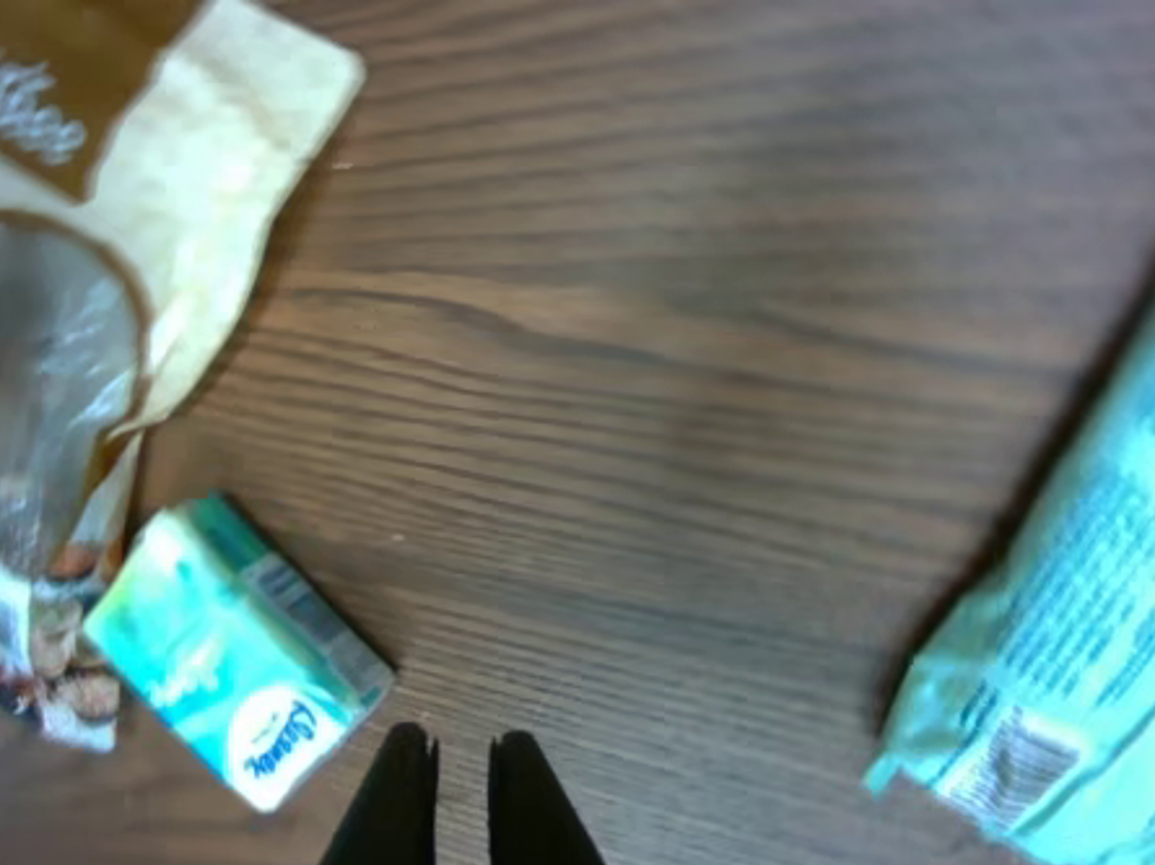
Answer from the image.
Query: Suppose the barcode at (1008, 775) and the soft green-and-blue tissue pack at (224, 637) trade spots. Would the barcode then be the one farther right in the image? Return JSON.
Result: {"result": "no"}
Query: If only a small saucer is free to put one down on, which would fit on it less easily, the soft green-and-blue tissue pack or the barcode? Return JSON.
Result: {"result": "the soft green-and-blue tissue pack"}
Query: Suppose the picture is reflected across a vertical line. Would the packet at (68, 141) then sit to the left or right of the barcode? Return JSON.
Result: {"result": "right"}
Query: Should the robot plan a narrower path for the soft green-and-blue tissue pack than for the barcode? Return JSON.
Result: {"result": "no"}
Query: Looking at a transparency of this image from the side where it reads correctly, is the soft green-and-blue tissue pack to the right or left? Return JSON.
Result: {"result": "left"}
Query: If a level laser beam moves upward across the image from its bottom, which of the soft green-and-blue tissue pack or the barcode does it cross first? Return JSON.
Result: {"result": "the barcode"}
